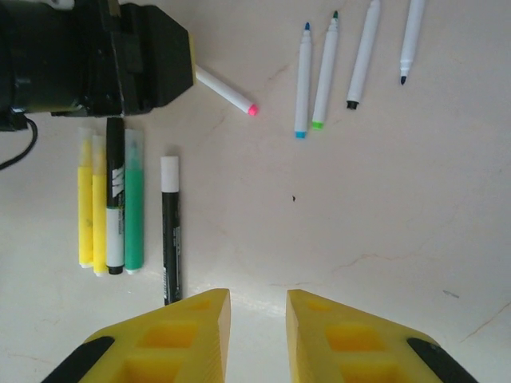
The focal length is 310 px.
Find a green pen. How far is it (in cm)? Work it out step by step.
Position in the image: (133, 179)
Opposite edges: (134, 130), (134, 273)
Apparent size = 273 - 130 = 143 px
True size ≈ 13.1 cm
Depth = focal length * true size / apparent size = 310 * 13.1 / 143 = 28.4 cm
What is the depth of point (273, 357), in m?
0.286
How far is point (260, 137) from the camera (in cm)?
26.2
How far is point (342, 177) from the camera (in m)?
0.253
